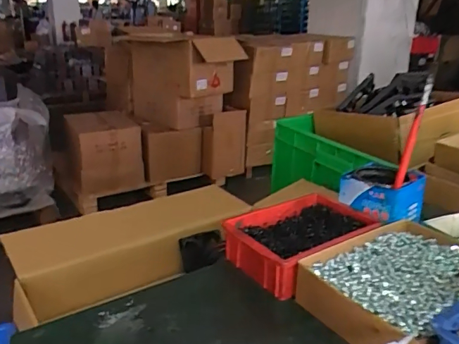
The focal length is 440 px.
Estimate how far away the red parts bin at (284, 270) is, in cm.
61.7
